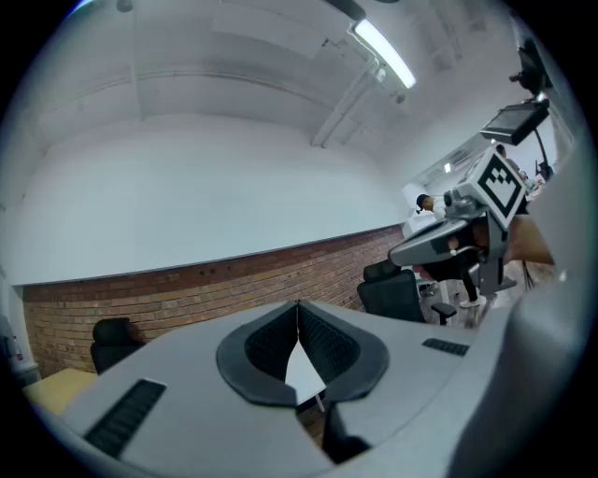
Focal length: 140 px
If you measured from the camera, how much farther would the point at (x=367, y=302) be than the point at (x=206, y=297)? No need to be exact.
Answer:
about 30 cm
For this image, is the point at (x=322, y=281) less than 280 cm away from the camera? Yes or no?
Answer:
yes
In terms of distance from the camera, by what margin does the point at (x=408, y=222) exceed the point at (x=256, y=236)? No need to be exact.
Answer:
about 146 cm
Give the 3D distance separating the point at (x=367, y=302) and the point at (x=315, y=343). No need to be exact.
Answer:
about 127 cm
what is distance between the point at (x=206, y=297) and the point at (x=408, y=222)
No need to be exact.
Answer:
about 335 cm
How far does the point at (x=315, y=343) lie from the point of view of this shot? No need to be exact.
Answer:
about 8 cm
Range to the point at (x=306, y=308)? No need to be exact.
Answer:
about 9 cm
